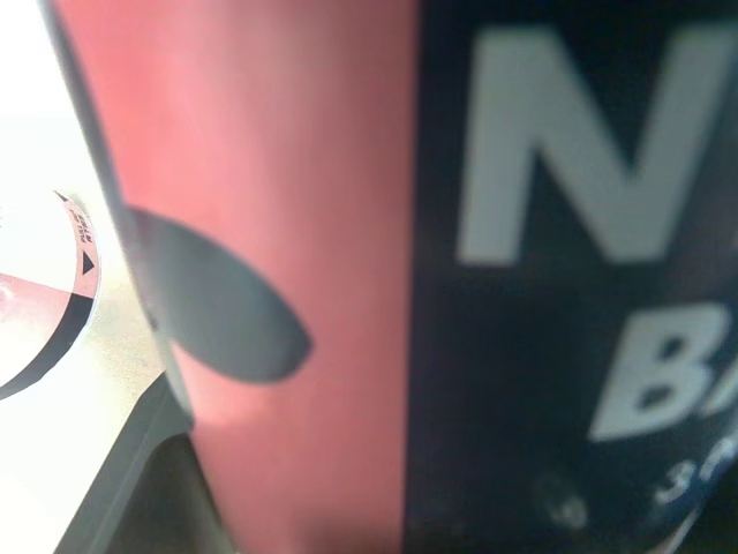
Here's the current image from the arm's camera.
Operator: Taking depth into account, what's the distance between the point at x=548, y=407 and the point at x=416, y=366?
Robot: Around 19 millimeters.
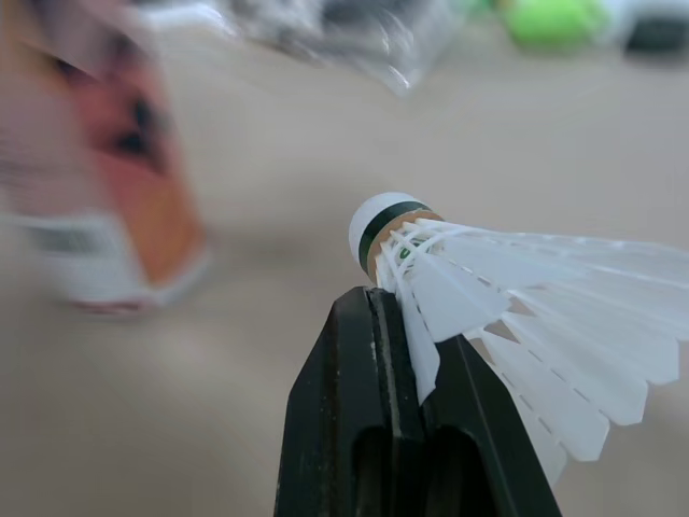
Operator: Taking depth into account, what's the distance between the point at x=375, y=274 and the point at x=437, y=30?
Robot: Around 372 millimeters.
